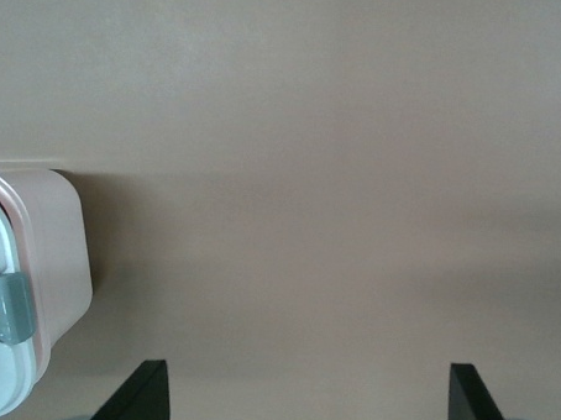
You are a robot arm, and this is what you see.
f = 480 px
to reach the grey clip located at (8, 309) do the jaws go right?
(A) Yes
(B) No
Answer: B
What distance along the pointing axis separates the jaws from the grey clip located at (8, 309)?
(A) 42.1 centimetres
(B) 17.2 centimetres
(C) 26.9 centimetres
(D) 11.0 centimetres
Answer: C
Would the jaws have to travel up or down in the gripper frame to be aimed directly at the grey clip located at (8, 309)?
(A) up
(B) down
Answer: B
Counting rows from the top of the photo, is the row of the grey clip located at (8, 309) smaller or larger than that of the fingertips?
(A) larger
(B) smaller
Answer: B
